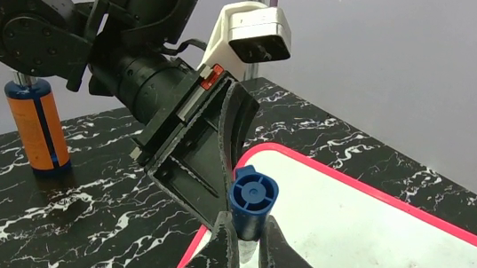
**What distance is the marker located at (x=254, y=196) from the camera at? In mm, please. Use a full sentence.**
From the viewpoint of this photo, the marker located at (x=254, y=196) is 87 mm away.

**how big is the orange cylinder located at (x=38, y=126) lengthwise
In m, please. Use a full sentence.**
Lengthwise, the orange cylinder located at (x=38, y=126) comes in at around 0.137 m.

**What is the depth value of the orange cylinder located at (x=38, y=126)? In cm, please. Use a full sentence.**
Looking through the camera, the orange cylinder located at (x=38, y=126) is about 48.3 cm away.

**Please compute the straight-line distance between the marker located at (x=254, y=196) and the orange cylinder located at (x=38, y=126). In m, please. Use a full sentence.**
The 3D distance between the marker located at (x=254, y=196) and the orange cylinder located at (x=38, y=126) comes to 0.506 m.

